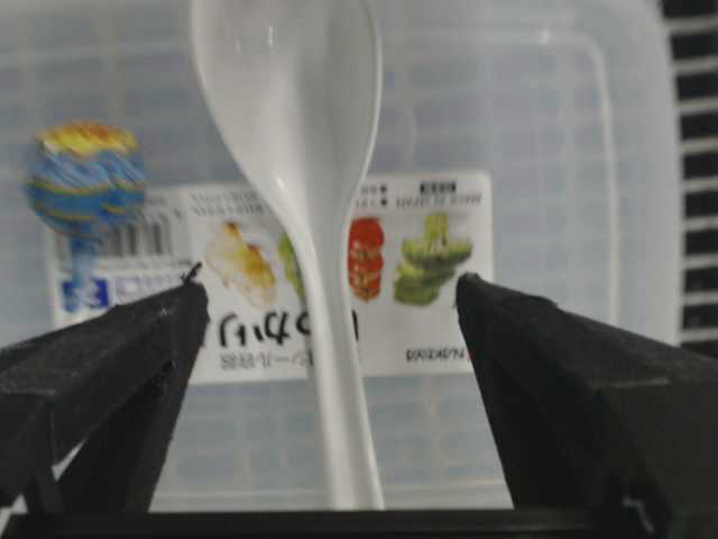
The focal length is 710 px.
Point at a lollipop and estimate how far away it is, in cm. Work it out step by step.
Position in the image: (85, 182)
Edges: (48, 225), (144, 193)
Apparent span = √((144 - 48)² + (225 - 193)²) = 101 px
Actual span ≈ 2.3 cm
Depth = focal length · actual span / apparent span = 710 · 2.3 / 101 = 16.2 cm
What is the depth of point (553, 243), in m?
0.19
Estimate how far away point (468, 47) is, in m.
0.18
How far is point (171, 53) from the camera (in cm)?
18.0
